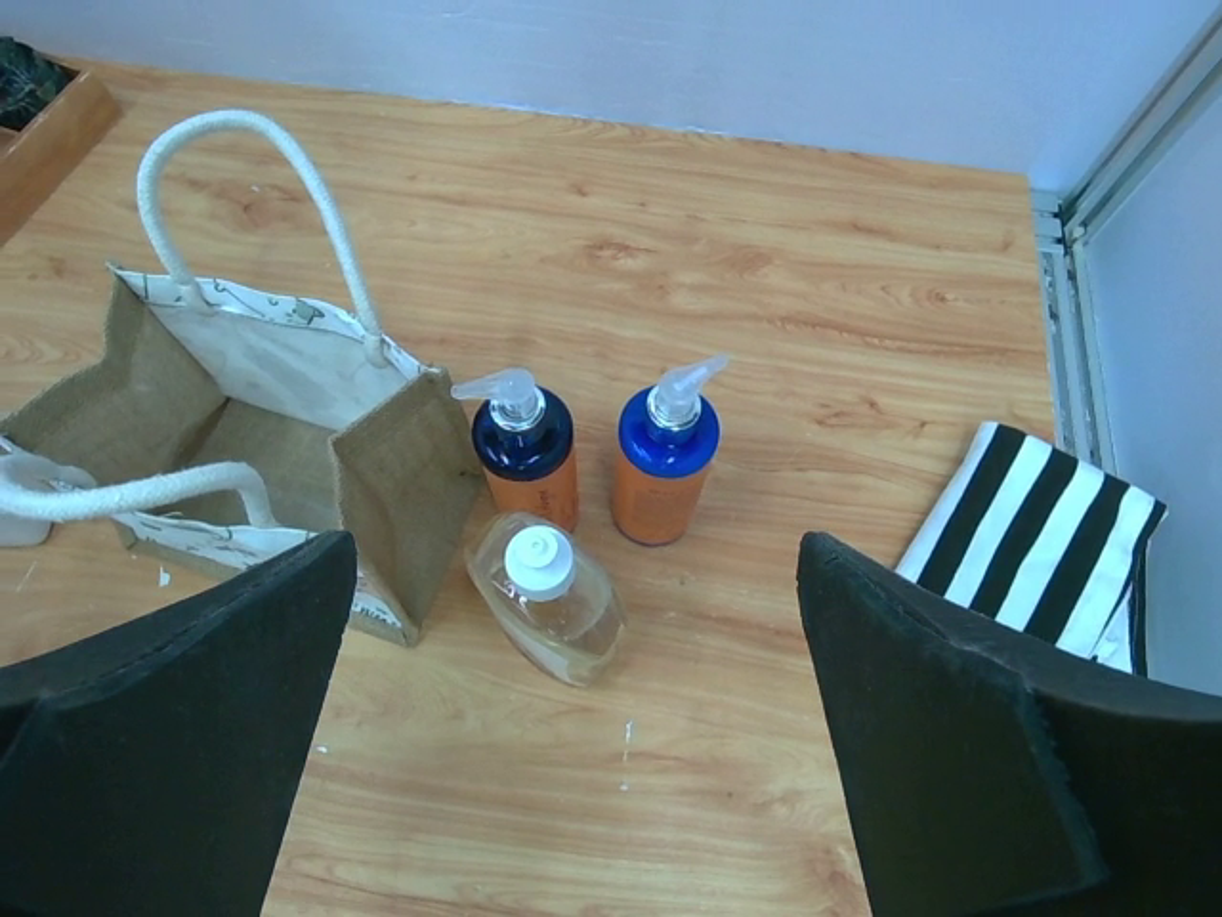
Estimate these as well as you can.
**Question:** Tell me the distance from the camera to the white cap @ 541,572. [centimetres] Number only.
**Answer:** 32.4

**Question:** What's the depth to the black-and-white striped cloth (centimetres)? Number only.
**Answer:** 49.9

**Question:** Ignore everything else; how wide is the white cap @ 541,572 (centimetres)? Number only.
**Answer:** 2.9

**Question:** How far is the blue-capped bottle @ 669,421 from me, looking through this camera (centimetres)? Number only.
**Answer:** 37.9

